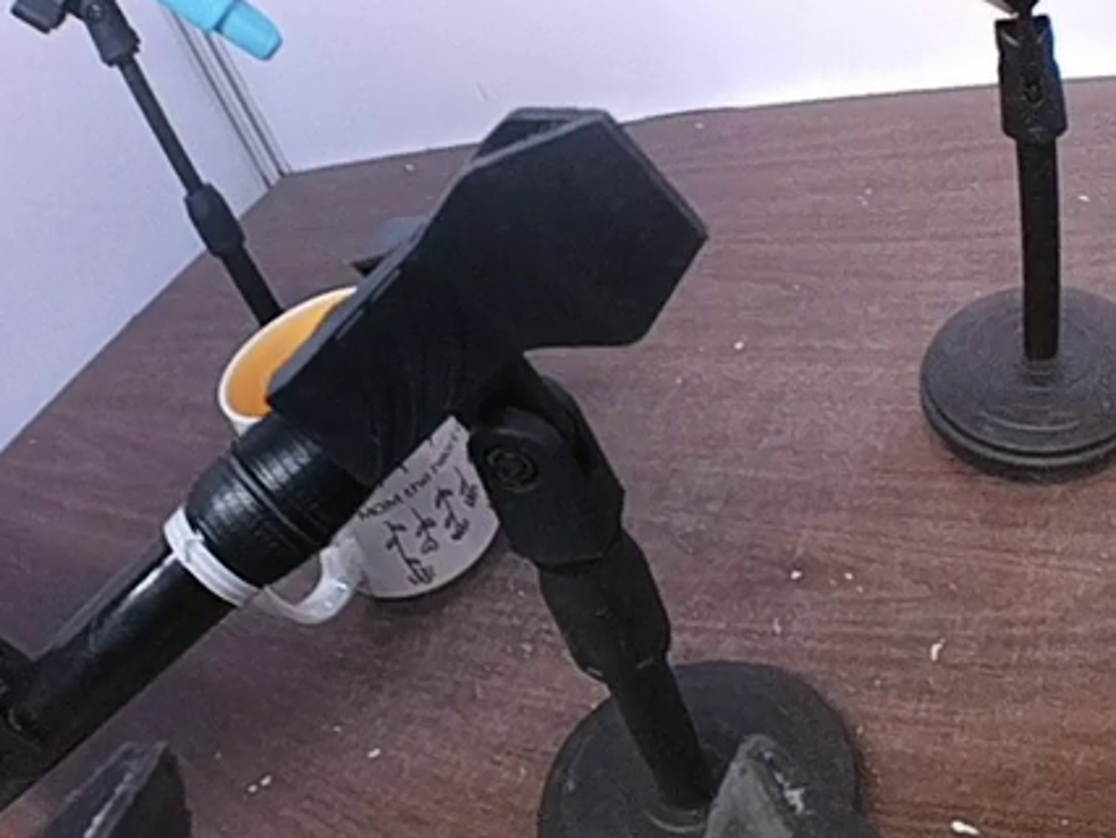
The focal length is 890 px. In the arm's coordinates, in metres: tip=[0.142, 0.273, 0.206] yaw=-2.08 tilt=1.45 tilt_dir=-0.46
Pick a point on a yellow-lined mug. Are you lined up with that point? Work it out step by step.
Yellow-lined mug: pixel (423, 530)
Going straight down, the gripper lands: below the picture
Gap right in the picture ≈ -0.077 m
Gap up in the picture ≈ 0.217 m
Picture right, in the arm's axes = (cos(yaw), sin(yaw)) = (cos(-2.08), sin(-2.08)) = (-0.487, -0.873)
Picture up, in the arm's axes = (-sin(yaw), cos(yaw)) = (0.873, -0.487)
Move = gap right · picture right + gap up · picture up = -0.077 · (-0.487, -0.873) + 0.217 · (0.873, -0.487) = (0.227, -0.038) m
New position = tip + move = (0.142, 0.273) + (0.227, -0.038) = (0.369, 0.235) m
Distance to move = √(0.227² + (-0.038)²) = 0.230 m
Lined up (within 0.02 m)? 0.230 ≥ 0.02, so no
